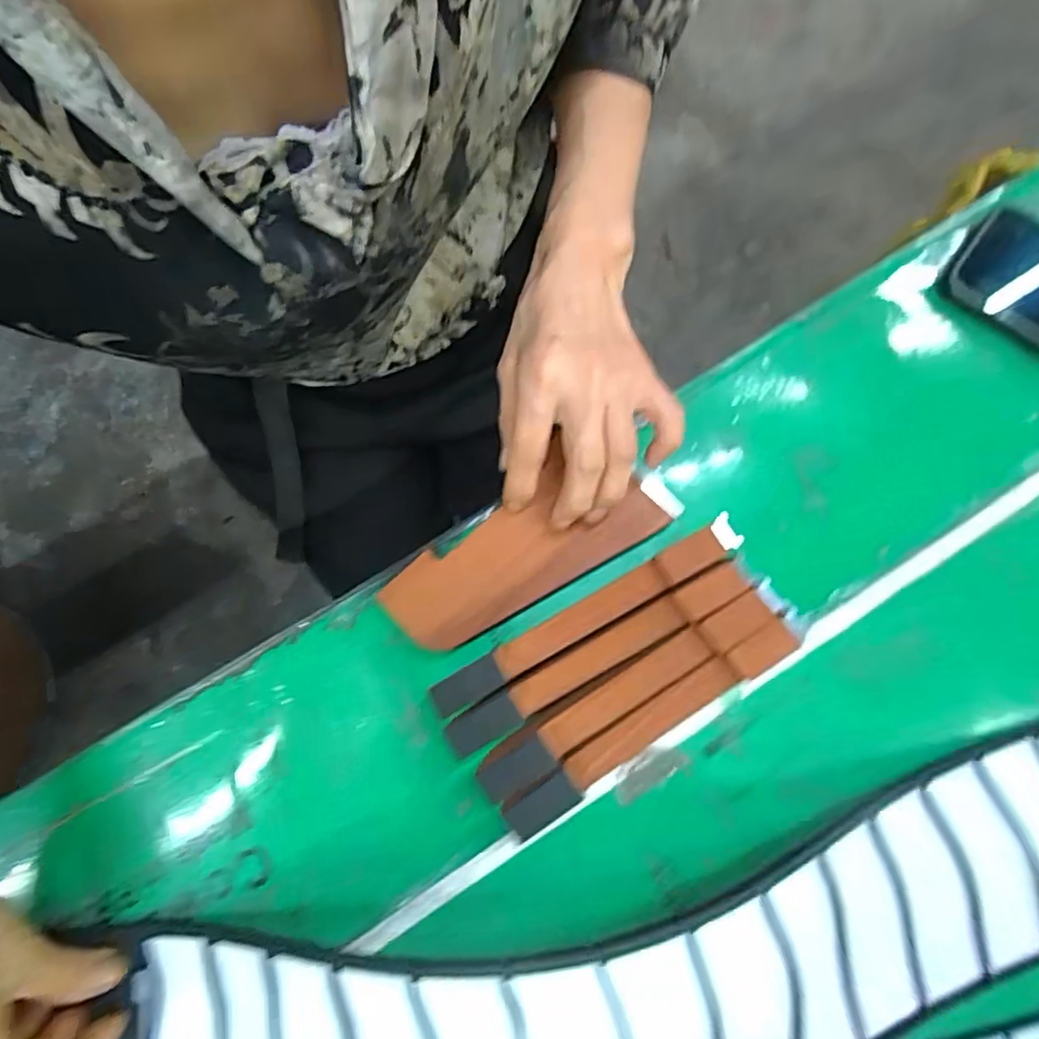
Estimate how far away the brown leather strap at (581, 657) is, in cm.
26.1
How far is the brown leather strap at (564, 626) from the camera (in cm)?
26.5
